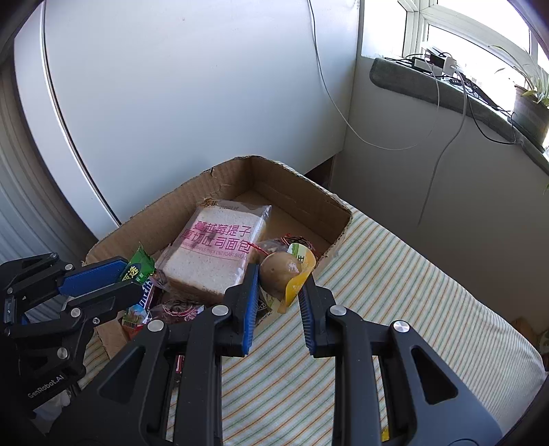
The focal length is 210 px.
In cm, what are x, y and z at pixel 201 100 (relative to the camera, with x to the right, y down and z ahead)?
(-10.1, -15.9, 24.5)

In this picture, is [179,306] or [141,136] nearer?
[179,306]

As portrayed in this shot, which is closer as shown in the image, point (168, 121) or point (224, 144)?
point (168, 121)

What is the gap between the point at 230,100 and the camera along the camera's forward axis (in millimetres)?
278

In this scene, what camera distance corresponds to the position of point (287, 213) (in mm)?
277

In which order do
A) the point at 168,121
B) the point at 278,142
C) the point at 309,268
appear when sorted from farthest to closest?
the point at 278,142, the point at 168,121, the point at 309,268

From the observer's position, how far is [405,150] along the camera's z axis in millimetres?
462

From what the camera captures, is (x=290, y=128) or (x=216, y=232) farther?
(x=290, y=128)

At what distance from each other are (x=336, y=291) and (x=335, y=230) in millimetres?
66

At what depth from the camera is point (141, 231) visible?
20.9 cm

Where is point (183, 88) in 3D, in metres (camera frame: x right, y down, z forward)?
(-0.118, -0.164, 0.215)

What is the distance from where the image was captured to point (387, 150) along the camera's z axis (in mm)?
505

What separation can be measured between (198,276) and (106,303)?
0.304 ft

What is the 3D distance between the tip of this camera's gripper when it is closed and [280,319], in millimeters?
89

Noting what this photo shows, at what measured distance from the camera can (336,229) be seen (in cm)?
22.4

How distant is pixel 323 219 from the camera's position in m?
0.235

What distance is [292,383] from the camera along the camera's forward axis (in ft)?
0.480

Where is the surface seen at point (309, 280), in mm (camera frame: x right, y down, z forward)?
(16, 30, 96)

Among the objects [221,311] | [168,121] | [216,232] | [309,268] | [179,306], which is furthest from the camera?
[168,121]

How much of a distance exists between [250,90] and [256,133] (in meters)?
0.084

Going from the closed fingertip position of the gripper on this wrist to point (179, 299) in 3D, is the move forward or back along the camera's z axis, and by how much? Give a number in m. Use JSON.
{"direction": "forward", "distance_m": 0.038}

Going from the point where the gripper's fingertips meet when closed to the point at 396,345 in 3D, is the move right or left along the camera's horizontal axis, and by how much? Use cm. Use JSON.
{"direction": "right", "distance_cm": 4.0}

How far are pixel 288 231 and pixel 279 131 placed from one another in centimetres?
23.0

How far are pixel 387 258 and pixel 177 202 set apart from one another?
0.262 m

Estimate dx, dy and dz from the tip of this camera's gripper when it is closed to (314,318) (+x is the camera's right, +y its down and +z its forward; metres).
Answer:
(0.014, 0.003, -0.054)

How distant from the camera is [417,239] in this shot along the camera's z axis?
0.551 meters

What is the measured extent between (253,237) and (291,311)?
84 mm
